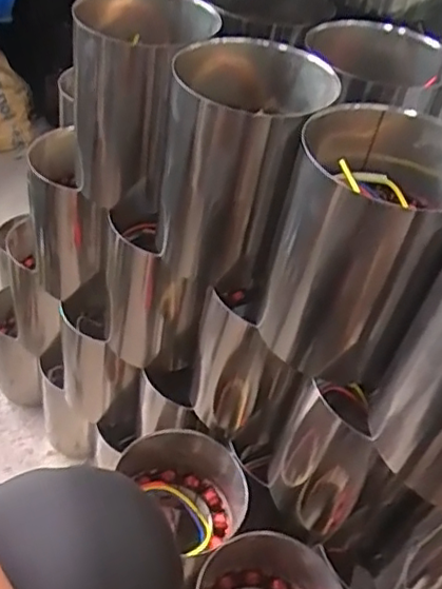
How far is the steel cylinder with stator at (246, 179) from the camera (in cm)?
53.6
